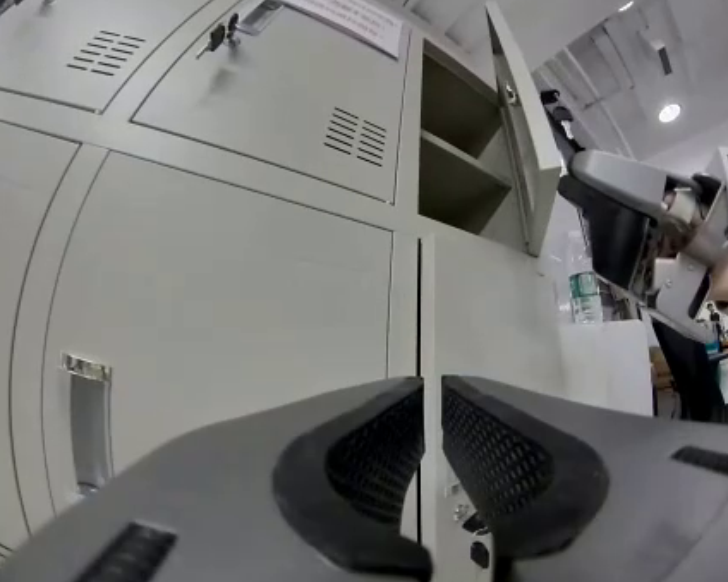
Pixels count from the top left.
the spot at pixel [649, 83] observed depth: 1654 millimetres.
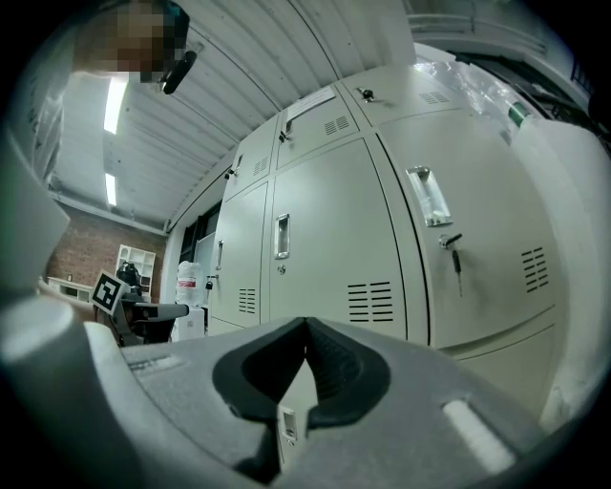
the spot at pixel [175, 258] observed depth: 2871 millimetres.
